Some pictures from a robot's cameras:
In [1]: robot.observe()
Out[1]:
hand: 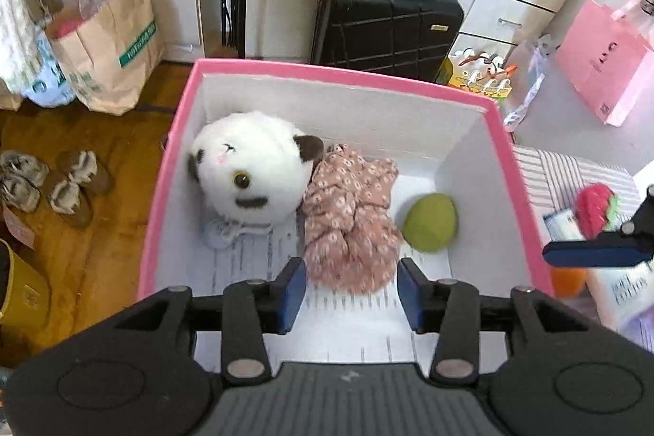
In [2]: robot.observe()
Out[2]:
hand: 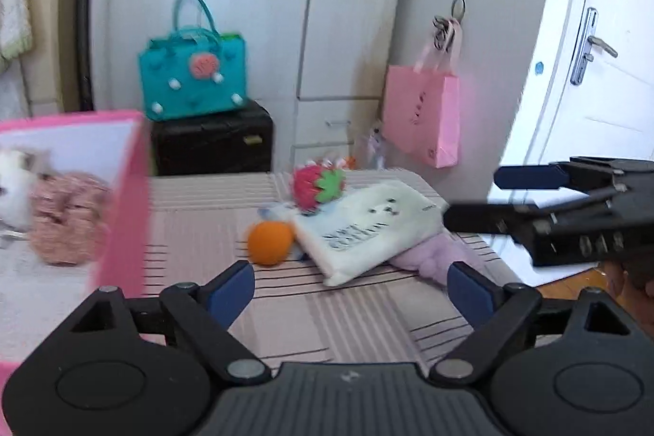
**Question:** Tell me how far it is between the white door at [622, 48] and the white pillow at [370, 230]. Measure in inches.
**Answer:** Approximately 40.6 inches.

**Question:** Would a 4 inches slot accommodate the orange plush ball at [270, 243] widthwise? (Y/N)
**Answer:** Y

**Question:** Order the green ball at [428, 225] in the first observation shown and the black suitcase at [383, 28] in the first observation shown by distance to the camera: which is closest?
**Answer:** The green ball is closer to the camera.

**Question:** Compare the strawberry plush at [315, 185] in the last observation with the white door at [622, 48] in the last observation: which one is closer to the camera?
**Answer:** The closer one is the strawberry plush.

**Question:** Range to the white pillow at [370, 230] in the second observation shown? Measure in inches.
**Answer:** I'd estimate 12.4 inches.

